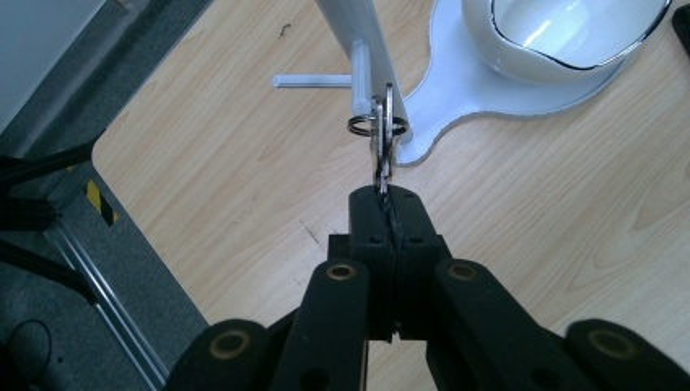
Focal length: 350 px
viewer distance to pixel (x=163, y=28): 122.3 centimeters
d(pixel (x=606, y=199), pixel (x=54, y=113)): 169.4 centimeters
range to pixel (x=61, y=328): 121.8 centimeters
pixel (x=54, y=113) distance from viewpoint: 131.7 centimeters
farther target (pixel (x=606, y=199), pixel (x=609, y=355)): pixel (x=606, y=199)
